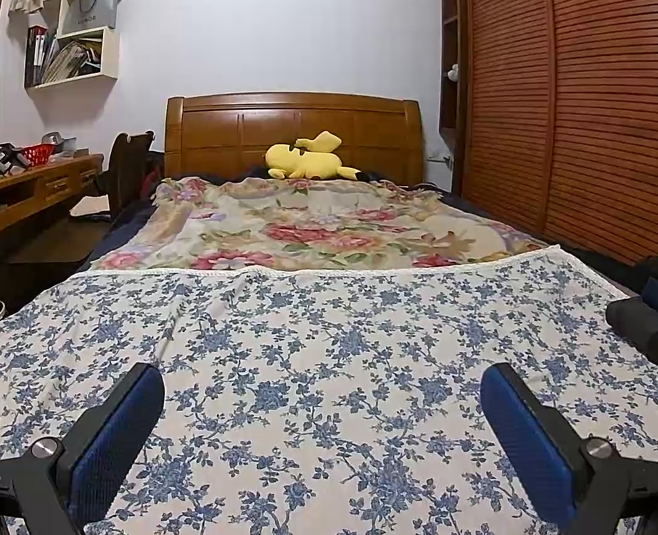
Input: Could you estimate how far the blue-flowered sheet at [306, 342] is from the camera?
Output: 60.3 centimetres.
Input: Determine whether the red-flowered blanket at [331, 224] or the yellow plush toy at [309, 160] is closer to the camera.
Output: The red-flowered blanket.
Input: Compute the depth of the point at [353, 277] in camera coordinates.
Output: 85.4 centimetres.
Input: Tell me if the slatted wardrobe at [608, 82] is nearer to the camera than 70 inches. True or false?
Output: True.
